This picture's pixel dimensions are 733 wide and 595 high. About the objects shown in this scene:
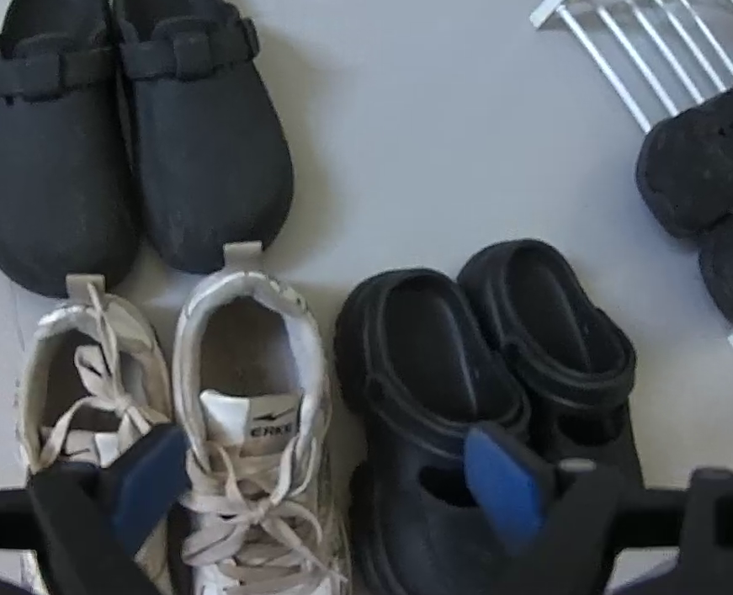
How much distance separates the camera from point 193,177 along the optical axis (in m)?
0.39

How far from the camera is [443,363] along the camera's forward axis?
422 mm

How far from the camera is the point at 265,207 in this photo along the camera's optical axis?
1.364 ft

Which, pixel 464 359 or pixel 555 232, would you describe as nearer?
pixel 464 359

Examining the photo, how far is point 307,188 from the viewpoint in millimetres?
484

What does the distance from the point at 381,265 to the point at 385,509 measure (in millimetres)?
189

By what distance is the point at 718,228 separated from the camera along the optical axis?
516 millimetres

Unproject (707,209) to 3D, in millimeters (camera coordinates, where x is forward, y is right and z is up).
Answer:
(495, 307, 76)

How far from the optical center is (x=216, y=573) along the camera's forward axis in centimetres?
32.1

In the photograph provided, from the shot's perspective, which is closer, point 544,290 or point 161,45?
point 161,45

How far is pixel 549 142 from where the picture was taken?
0.57 meters

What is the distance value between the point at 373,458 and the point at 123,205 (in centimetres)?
23.5

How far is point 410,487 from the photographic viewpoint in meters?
0.37

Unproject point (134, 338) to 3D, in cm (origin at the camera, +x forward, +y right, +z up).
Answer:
(32.4, -12.6, -2.3)

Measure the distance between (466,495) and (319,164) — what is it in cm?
27.7

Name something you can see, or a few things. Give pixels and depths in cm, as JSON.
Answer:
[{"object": "white shoe rack", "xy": [667, 31], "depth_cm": 67.7}]

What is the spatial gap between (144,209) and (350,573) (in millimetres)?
282

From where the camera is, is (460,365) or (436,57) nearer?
(460,365)
